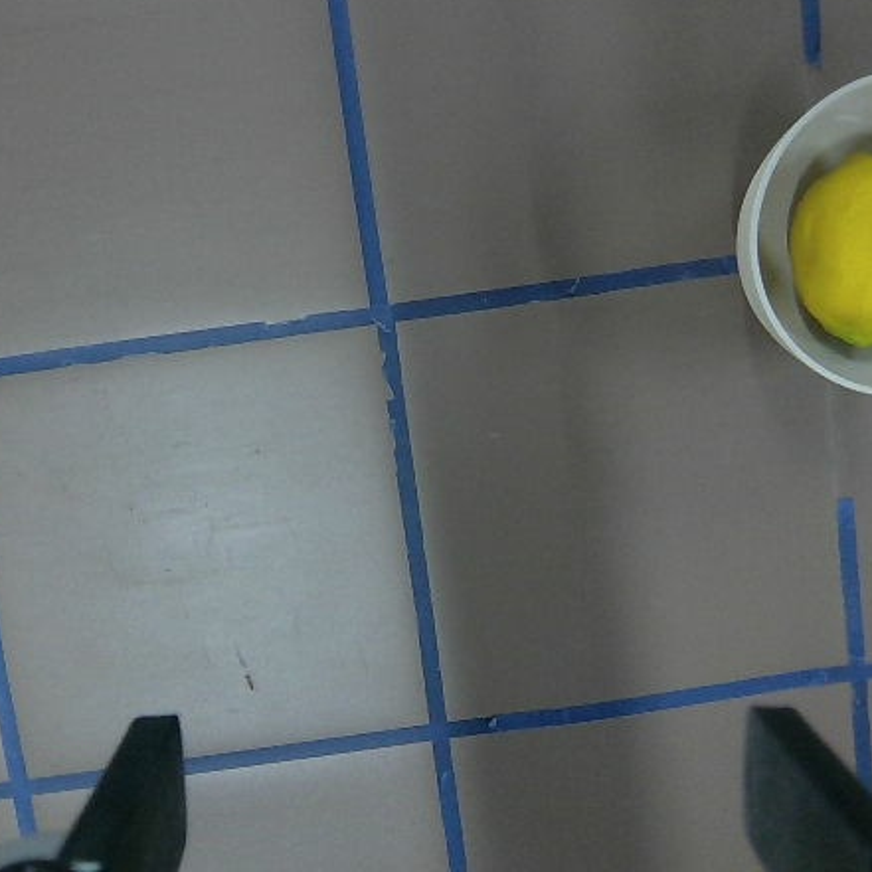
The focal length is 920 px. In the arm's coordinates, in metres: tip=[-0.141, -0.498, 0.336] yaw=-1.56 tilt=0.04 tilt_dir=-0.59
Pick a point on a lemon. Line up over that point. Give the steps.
Lemon: pixel (867, 220)
Spot straight below the gripper: (399, 456)
Error right in the picture ≈ 0.223 m
Error up in the picture ≈ 0.118 m
Picture right, in the arm's axes = (cos(yaw), sin(yaw)) = (cos(-1.56), sin(-1.56)) = (0.011, -1.000)
Picture up, in the arm's axes = (-sin(yaw), cos(yaw)) = (1.000, 0.011)
Move = error right · picture right + error up · picture up = 0.223 · (0.011, -1.000) + 0.118 · (1.000, 0.011) = (0.120, -0.222) m
Goal = tip + move = (-0.141, -0.498) + (0.120, -0.222) = (-0.021, -0.720) m
Distance to move = √(0.120² + (-0.222)²) = 0.252 m
Lined up before the move (within 0.02 m)? 0.252 ≥ 0.02, so no
